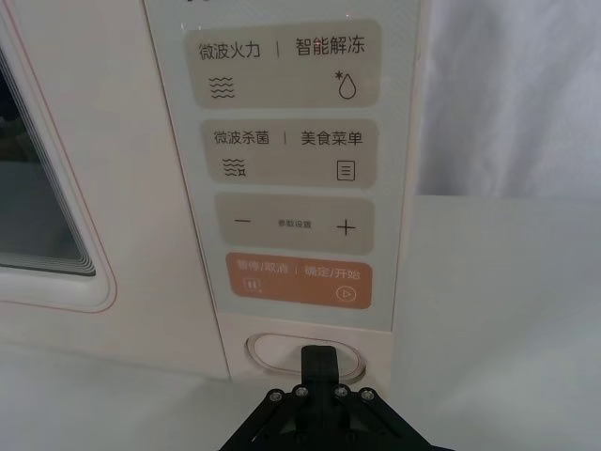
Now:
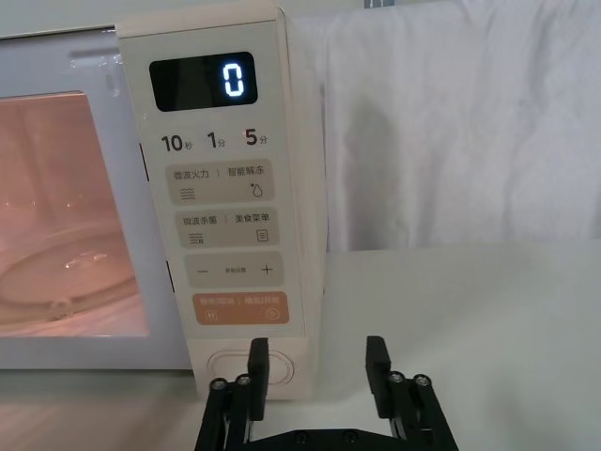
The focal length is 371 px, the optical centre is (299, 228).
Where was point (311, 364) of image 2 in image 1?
[391, 362]
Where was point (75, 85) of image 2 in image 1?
out of view
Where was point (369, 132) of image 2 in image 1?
[468, 39]
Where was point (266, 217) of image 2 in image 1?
[356, 138]
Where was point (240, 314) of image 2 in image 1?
[297, 288]
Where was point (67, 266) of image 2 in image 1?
hidden
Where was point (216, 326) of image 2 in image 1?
[259, 300]
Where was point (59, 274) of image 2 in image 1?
hidden
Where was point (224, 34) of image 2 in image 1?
out of view
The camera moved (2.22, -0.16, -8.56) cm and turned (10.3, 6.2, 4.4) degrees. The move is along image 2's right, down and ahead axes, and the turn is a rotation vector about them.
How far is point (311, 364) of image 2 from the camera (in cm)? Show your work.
In image 1: (391, 362)
Lens distortion: small
With the camera's turn undone = (391, 362) rotated by (-10.3, -6.2, -4.4) degrees = (368, 433)
Shift in y = 433 − 364 = 69 px
Pixels from centre = 433 − 228 = 205 px
Depth = (focal length × move down − pixels from centre × move ahead) ÷ shift = (371 × (-0.16) − 205 × (-8.56)) ÷ 69 = (-59.36 − (-1754.8)) ÷ 69 = 1695.44 ÷ 69 = 24.6 cm
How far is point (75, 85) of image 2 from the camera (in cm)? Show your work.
In image 1: out of view, so can't triangulate
Depth by eye ≈ 18.7 cm
